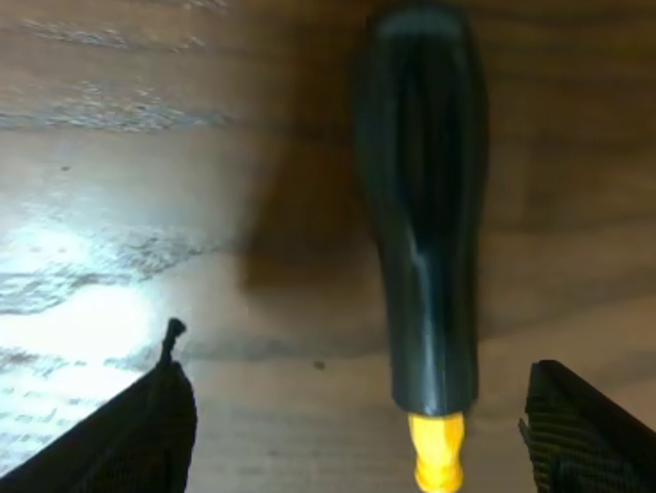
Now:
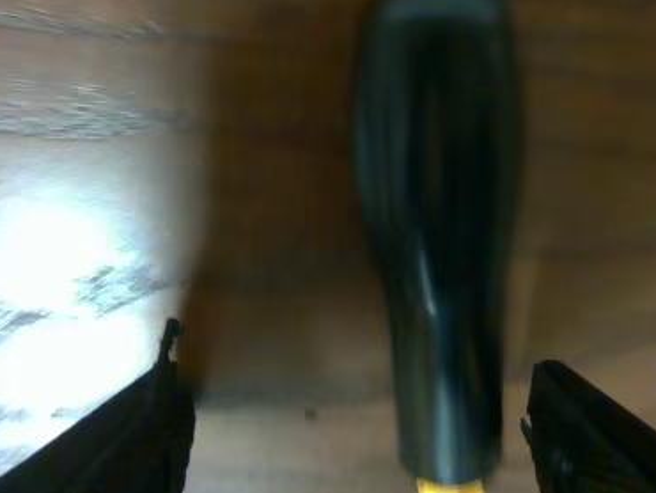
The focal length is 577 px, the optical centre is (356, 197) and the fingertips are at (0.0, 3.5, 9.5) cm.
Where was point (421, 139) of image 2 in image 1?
[403, 128]
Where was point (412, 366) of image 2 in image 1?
[404, 323]
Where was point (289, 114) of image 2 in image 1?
[302, 112]
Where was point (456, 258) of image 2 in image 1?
[434, 228]
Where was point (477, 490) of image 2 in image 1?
[457, 419]
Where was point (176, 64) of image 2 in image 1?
[214, 72]
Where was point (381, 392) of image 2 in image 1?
[379, 343]
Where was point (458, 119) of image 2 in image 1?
[432, 114]
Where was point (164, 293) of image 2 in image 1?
[200, 258]
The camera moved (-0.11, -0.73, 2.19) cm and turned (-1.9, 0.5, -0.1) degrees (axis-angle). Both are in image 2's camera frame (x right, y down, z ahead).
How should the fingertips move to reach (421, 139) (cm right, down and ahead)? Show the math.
Same point in image 1: (403, 128)
Lens distortion: small
With the camera's turn undone = (403, 128) rotated by (1.9, -0.5, 0.1) degrees = (398, 109)
Disparity in y = 109 - 139 = -30 px
Pixels from centre = 109 - 197 = -88 px
Depth = (focal length * move down - pixels from centre * move ahead) / disparity = (577 * (-0.73) - (-88) * 2.19) / (-30) = (-421.21 - (-192.72)) / (-30) = -228.49 / (-30) = 7.6 cm
Right of the camera = (x - centre x) * depth / focal length = (421 - 356) * 7.6 / 577 = 0.9 cm
Down from the camera = (y - centre y) * depth / focal length = (139 - 197) * 7.6 / 577 = -0.8 cm
Offset = (right, down, depth) - fingertips = (0.9, -0.8, 7.6) - (0.0, 3.5, 9.5) = (0.9, -4.3, -1.9) cm
Between the fingers? no
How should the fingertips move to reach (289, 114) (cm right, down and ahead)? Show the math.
Same point in image 1: (302, 112)
Lens distortion: small
With the camera's turn undone = (302, 112) rotated by (1.9, -0.5, 0.1) degrees = (297, 92)
Disparity in y = 92 - 114 = -22 px
Pixels from centre = 92 - 197 = -105 px
Depth = (focal length * move down - pixels from centre * move ahead) / disparity = (577 * (-0.73) - (-105) * 2.19) / (-22) = (-421.21 - (-229.95)) / (-22) = -191.26 / (-22) = 8.7 cm
Right of the camera = (x - centre x) * depth / focal length = (289 - 356) * 8.7 / 577 = -1.0 cm
Down from the camera = (y - centre y) * depth / focal length = (114 - 197) * 8.7 / 577 = -1.3 cm
Offset = (right, down, depth) - fingertips = (-1.0, -1.3, 8.7) - (0.0, 3.5, 9.5) = (-1.0, -4.8, -0.8) cm
Between the fingers? no
